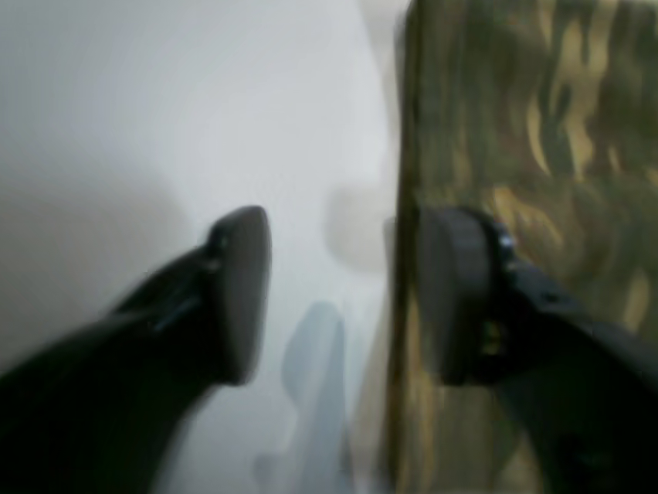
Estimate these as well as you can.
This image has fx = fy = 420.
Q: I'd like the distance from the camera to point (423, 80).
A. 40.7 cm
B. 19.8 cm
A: B
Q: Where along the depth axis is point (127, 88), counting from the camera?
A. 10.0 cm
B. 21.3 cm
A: B
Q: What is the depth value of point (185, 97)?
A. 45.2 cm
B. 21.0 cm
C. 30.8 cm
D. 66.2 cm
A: B
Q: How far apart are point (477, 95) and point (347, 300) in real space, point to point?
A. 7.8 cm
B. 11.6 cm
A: B
